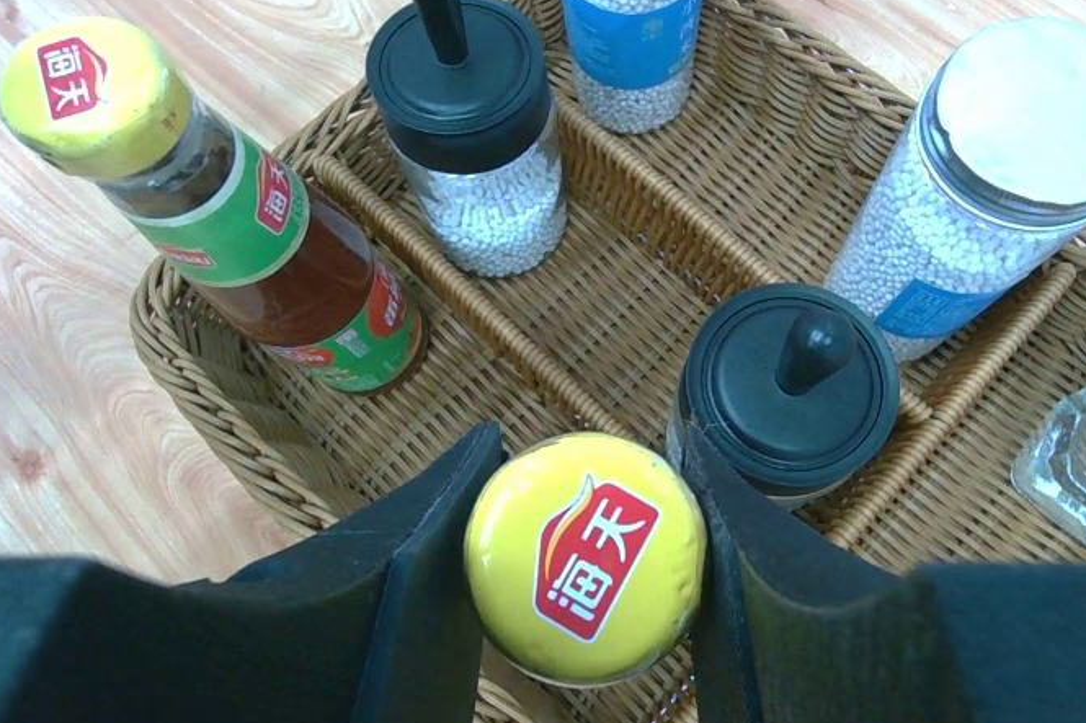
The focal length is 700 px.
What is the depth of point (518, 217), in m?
0.289
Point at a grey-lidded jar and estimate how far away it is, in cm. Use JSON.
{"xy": [1024, 144], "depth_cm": 18.0}
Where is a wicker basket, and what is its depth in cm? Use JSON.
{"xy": [760, 191], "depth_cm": 34.7}
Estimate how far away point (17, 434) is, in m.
0.324
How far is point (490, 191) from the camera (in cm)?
26.5
